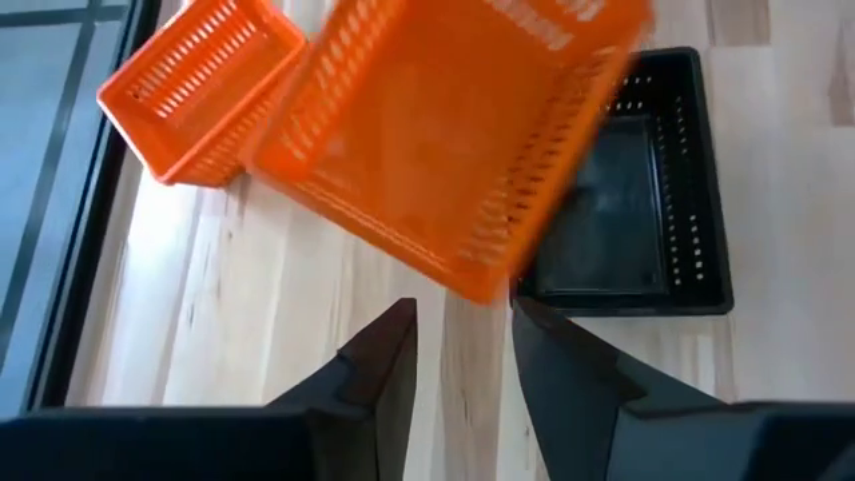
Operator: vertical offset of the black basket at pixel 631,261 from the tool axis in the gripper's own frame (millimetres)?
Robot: 55mm down.
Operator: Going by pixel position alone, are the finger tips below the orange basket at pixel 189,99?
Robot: Yes.
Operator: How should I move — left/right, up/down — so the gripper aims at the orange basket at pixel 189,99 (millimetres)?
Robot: 234mm to the left and 46mm up.
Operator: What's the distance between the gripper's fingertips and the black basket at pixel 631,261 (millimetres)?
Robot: Around 223mm.
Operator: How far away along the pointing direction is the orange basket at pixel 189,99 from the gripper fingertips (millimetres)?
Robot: Around 319mm.
